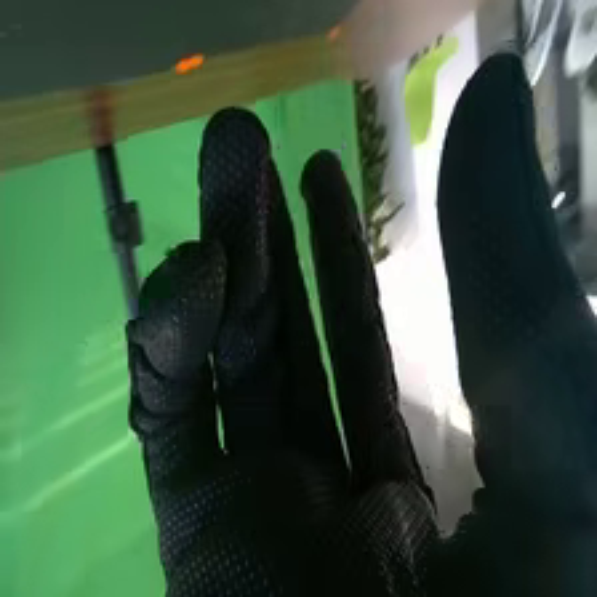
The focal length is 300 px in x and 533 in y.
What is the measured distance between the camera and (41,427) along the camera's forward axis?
1017 millimetres

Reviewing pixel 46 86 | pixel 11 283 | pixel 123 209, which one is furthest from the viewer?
pixel 11 283

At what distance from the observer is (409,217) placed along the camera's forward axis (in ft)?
9.095

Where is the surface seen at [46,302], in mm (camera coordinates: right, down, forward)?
(-853, 11, 999)

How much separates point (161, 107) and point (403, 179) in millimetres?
2681

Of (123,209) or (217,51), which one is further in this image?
(123,209)

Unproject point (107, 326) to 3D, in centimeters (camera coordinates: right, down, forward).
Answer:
(-68.9, 6.0, 106.5)

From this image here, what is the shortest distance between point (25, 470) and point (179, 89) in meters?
1.172

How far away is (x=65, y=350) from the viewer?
102.6 cm

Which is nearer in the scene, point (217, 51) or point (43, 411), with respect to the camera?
point (217, 51)

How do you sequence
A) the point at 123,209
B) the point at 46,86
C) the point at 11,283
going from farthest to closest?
the point at 11,283 > the point at 123,209 > the point at 46,86

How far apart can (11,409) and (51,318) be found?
20.1 cm

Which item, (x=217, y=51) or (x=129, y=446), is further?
(x=129, y=446)

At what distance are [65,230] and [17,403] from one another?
1.166ft

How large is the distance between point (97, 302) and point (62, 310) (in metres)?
0.103

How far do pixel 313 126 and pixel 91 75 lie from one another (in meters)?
1.213

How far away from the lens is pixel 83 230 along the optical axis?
3.365 feet

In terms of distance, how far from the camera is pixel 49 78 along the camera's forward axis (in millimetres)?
206

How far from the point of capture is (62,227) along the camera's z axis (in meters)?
1.004

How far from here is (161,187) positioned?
3.571ft

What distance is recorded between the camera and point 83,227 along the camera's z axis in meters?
1.025

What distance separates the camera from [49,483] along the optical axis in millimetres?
1038

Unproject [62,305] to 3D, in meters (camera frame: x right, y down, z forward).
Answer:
(-0.813, 0.017, 1.015)
